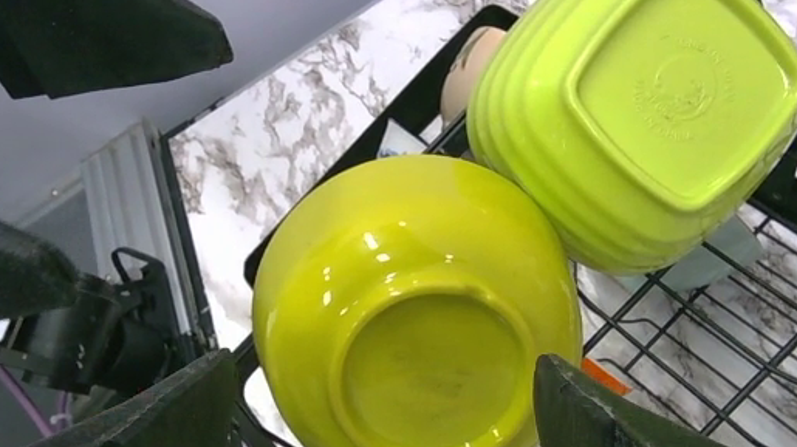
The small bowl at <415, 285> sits 1in from the gripper's fingertips.
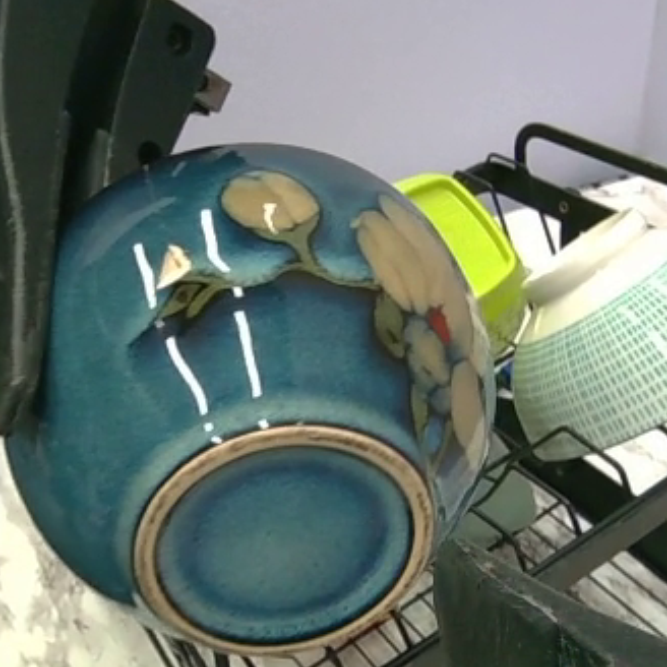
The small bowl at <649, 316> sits 8in from the gripper's fingertips.
